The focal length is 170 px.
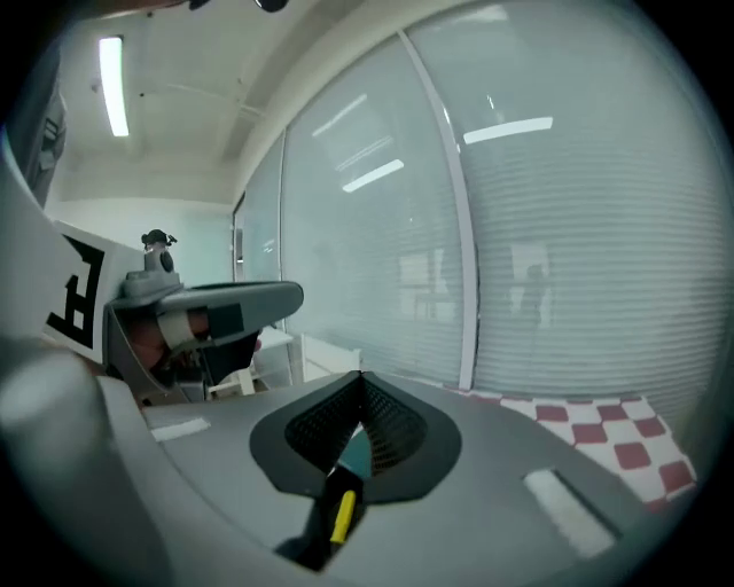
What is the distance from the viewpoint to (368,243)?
614 mm

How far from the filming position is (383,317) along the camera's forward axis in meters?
0.59

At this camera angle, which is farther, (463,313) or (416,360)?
(416,360)

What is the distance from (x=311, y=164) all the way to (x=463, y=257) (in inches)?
36.46

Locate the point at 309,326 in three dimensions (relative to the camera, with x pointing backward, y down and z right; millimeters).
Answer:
(-905, 197, -318)

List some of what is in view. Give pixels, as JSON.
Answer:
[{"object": "yellow handle", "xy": [342, 516]}, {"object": "teal box", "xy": [358, 456]}]

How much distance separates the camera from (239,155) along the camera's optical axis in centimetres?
215.2

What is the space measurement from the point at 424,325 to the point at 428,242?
24.6 cm

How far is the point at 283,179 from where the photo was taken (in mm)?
1033

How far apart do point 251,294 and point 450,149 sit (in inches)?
23.41

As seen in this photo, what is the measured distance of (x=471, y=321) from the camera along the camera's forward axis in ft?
1.32

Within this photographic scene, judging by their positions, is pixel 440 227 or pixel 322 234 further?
pixel 322 234

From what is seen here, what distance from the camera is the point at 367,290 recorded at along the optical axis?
2.074 ft

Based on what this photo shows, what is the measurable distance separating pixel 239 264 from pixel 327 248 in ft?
7.65

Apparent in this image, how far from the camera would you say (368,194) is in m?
0.59

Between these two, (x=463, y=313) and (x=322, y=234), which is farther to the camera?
(x=322, y=234)

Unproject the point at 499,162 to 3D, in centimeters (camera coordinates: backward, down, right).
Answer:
(-32.5, -33.6, 34.6)

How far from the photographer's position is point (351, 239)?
666 millimetres
